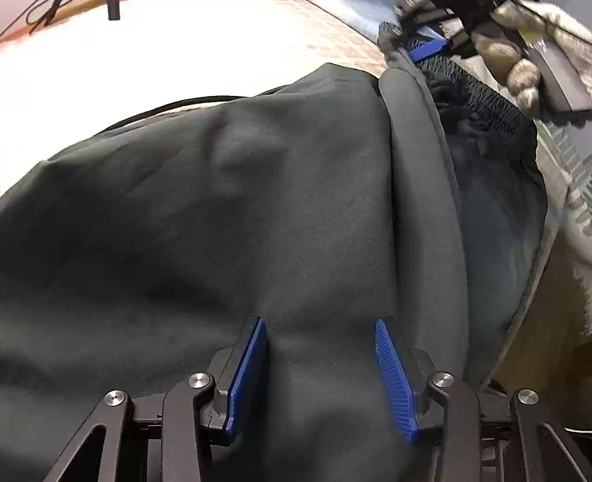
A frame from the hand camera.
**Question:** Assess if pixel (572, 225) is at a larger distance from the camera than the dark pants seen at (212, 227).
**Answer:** Yes

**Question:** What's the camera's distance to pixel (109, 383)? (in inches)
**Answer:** Roughly 3 inches

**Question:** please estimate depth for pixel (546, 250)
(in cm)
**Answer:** Roughly 25 centimeters

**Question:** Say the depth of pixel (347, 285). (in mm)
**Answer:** Roughly 122 millimeters

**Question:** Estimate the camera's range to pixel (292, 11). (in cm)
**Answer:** Roughly 32 centimeters

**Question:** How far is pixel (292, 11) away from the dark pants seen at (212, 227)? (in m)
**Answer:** Roughly 0.37 meters

